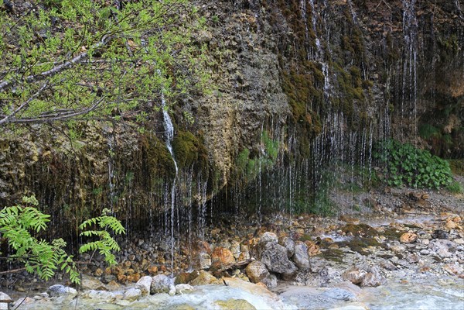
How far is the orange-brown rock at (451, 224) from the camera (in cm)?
972.3
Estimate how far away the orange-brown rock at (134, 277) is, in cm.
630.5
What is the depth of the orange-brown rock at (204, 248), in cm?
776.6
